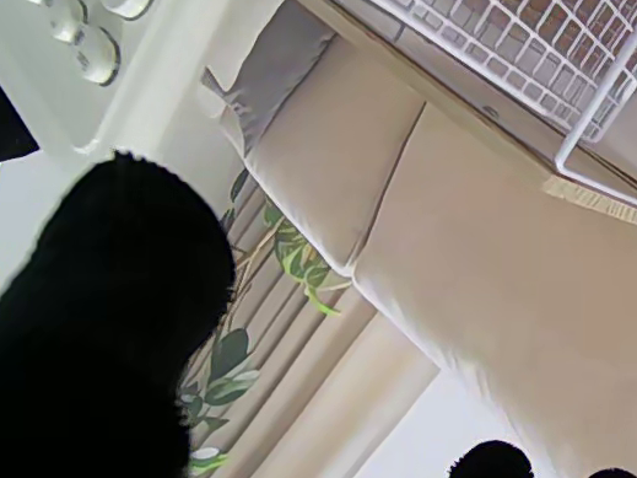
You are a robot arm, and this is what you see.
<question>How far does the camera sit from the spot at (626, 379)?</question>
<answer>0.430 m, roughly.</answer>
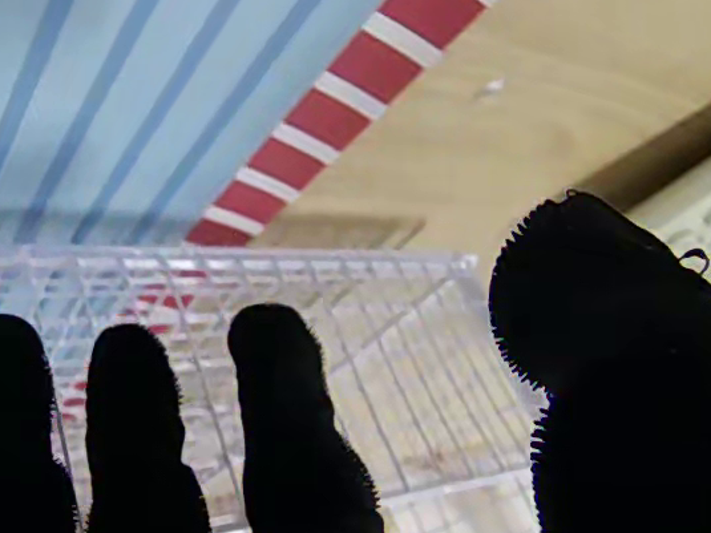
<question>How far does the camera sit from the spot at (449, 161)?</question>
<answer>0.252 m, roughly.</answer>
